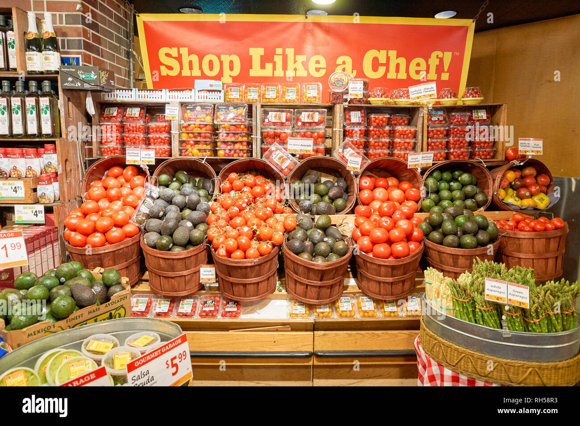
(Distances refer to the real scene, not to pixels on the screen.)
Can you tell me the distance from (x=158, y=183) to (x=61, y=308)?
1681mm

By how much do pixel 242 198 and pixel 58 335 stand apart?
5.60 ft

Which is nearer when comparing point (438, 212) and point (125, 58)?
point (438, 212)

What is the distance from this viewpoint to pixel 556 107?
195 inches

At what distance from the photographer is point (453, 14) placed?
4.98m

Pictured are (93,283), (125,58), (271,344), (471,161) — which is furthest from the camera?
(125,58)

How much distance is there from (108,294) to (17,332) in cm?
56

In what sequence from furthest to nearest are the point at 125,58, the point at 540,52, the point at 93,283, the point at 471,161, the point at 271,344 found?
the point at 540,52
the point at 125,58
the point at 471,161
the point at 271,344
the point at 93,283

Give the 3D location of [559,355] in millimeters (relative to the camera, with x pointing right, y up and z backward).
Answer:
(1387, -737, -1812)

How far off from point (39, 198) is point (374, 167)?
3085mm

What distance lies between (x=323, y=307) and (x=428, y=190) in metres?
1.56

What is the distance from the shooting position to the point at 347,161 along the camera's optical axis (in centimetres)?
332

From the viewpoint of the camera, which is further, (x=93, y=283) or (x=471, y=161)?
(x=471, y=161)

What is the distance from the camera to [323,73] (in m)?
4.47

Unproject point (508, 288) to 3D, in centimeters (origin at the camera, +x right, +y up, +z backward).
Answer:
(117, -41, -189)

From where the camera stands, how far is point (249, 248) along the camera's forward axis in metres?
2.55

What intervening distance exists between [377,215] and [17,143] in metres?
3.42

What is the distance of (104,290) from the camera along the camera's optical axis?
2.13m

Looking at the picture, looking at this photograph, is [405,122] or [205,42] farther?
[205,42]

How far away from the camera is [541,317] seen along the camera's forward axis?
1854 millimetres

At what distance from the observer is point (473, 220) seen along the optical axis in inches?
112

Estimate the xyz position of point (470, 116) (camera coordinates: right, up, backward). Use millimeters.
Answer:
(1832, 979, -3580)

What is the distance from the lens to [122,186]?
3.23 meters
